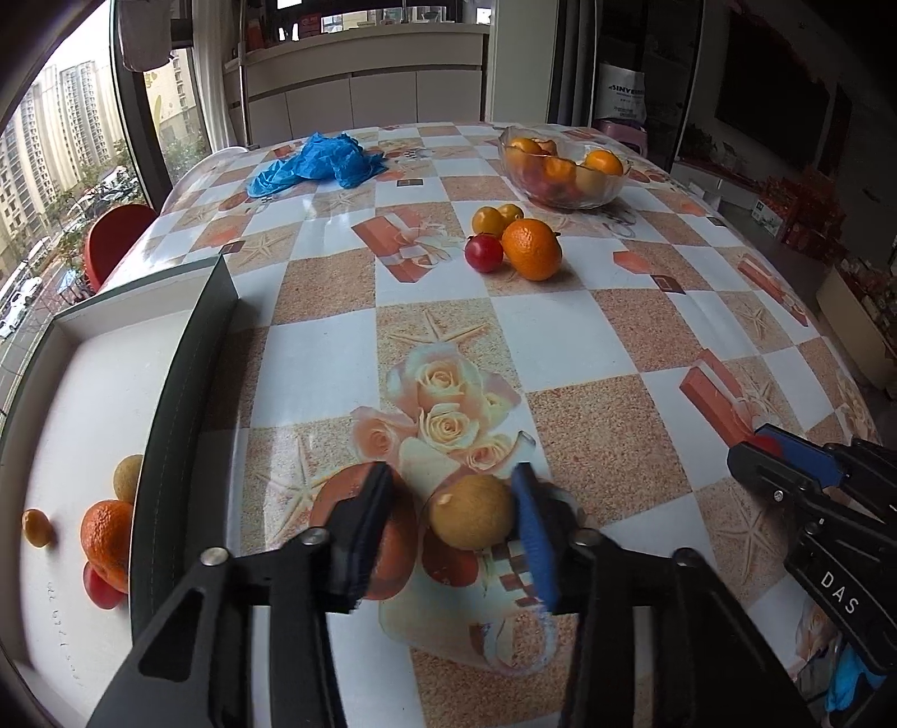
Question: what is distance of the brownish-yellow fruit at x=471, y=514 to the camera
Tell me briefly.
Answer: The brownish-yellow fruit at x=471, y=514 sits 10.0 cm from the camera.

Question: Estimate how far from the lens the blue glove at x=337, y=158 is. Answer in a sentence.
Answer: The blue glove at x=337, y=158 has a depth from the camera of 27.7 cm.

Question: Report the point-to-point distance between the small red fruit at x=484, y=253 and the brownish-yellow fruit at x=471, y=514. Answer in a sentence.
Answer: The direct distance between the small red fruit at x=484, y=253 and the brownish-yellow fruit at x=471, y=514 works out to 14.6 cm.

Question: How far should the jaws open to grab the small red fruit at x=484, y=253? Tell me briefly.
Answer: The small red fruit at x=484, y=253 is roughly 2.2 cm across.

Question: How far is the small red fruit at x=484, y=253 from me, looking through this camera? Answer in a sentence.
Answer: The distance from the camera to the small red fruit at x=484, y=253 is 19.0 cm.

